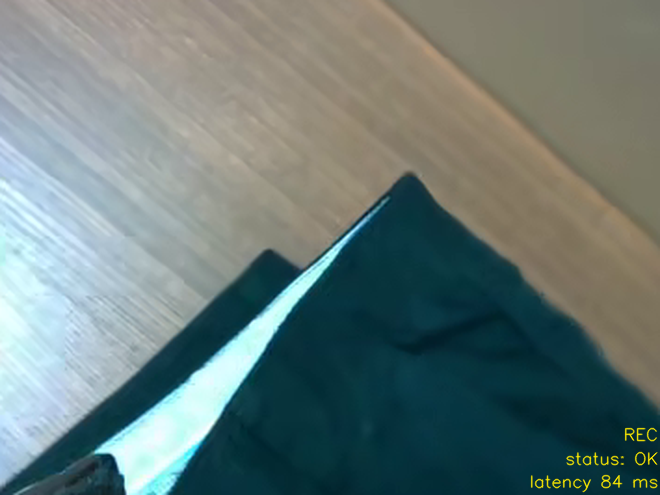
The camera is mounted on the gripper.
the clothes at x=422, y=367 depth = 10.7 inches
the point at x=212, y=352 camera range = 9.8 inches
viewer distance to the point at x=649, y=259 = 14.3 inches
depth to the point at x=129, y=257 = 10.3 inches
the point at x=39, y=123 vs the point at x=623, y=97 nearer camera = The point at x=39, y=123
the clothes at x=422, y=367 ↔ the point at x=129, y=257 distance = 5.3 inches
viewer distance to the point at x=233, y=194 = 11.6 inches
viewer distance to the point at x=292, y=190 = 12.1 inches
